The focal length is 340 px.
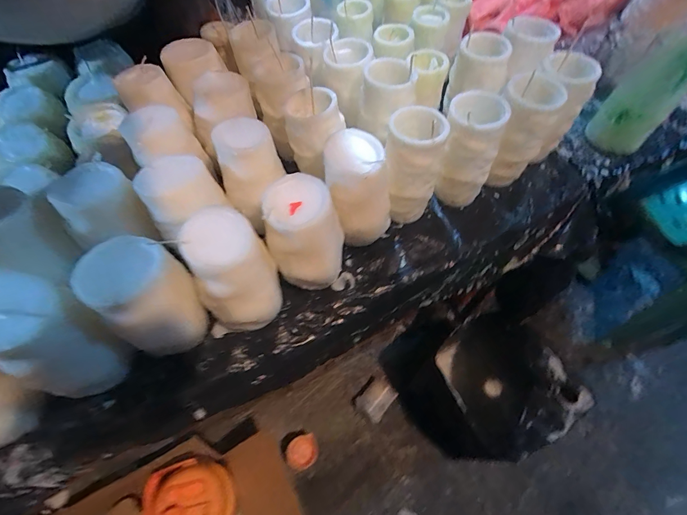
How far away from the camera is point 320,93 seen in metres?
0.366

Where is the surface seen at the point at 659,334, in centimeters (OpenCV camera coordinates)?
(99.8, 24.4, 106.7)

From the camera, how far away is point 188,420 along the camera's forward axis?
31.0 centimetres

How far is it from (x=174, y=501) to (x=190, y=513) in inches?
1.12

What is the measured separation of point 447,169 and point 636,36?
0.375 meters

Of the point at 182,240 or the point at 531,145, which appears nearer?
the point at 182,240

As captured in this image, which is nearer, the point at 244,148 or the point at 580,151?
the point at 244,148

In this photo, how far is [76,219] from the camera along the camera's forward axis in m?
0.288

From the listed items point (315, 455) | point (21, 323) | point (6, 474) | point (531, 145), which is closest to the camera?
point (21, 323)

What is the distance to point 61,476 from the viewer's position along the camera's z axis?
0.934ft

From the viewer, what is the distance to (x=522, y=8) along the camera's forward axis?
1.649 feet

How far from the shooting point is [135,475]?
596mm

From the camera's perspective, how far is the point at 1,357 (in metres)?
0.217

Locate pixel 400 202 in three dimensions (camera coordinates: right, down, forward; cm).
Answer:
(6.2, -6.0, 37.0)

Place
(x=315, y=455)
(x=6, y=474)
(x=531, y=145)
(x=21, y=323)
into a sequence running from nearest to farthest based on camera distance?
(x=21, y=323) < (x=6, y=474) < (x=531, y=145) < (x=315, y=455)

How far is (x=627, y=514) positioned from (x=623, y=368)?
0.364m

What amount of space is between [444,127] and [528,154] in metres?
0.130

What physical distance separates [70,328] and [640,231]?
1.254 m

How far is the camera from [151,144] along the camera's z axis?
329 mm

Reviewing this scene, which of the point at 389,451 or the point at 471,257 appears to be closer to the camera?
the point at 471,257

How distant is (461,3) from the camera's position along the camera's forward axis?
0.468m

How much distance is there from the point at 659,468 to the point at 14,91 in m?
1.539

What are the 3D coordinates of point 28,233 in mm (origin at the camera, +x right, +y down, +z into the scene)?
(-262, -21, 282)
